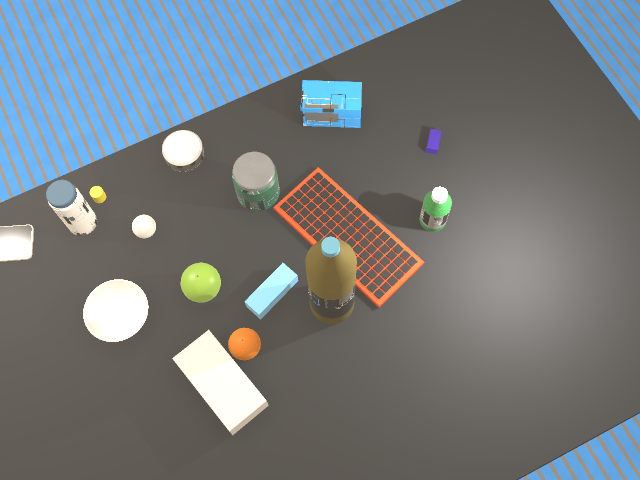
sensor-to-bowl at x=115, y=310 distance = 1.59 m
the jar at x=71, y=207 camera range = 1.53 m
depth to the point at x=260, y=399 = 1.47 m
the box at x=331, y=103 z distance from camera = 1.67 m
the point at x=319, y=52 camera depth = 2.61 m
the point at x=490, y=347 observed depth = 1.55 m
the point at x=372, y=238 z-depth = 1.62 m
